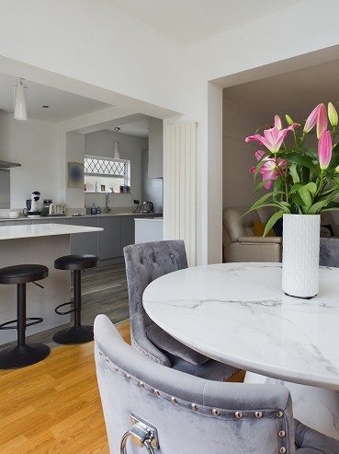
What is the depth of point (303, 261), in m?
1.18
